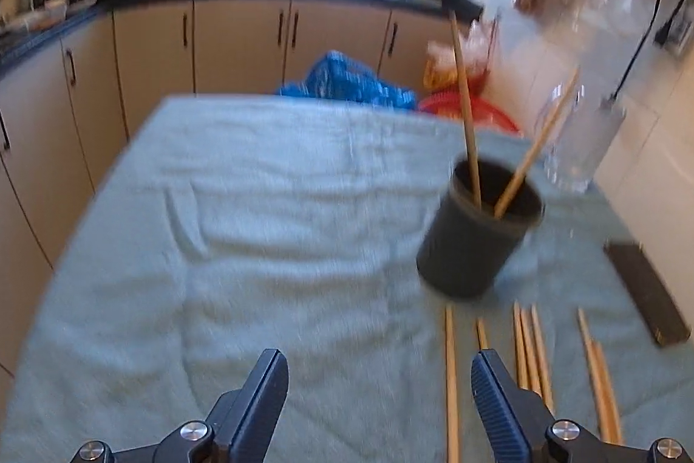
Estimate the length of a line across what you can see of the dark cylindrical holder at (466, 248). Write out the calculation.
Physical size ≈ 12.1 cm
Edge pixels: (453, 298), (508, 168)
Size in the image = √((508 - 453)² + (298 - 168)²) = 141 px
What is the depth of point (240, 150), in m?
0.405
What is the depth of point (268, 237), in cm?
32.3
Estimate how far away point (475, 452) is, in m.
0.229
